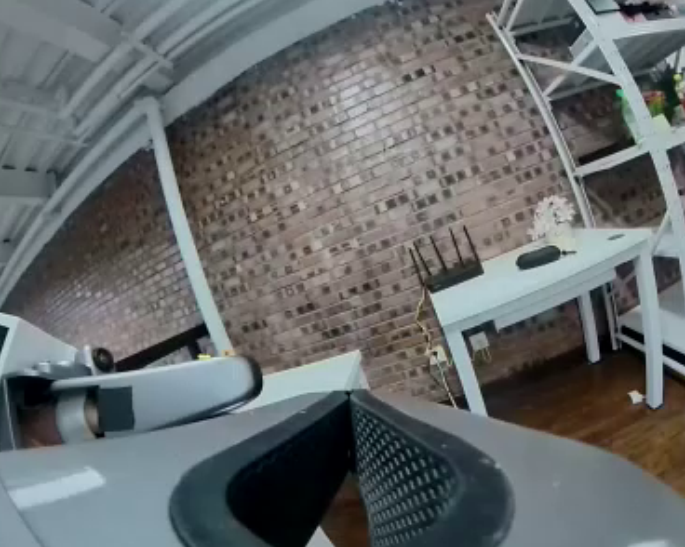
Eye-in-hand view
Check whether the surface at column 507, row 97 lies at a greater depth than the surface at column 112, row 151. (Y/N)
=> N.
How far back from the surface at column 421, row 21 is the surface at column 138, row 330 along the optical axis? Measure in meters. Leave out the unit.
=> 0.81
Give me the range from the camera to the surface at column 510, row 240. Measure in meters. Leave out the unit.
=> 1.28
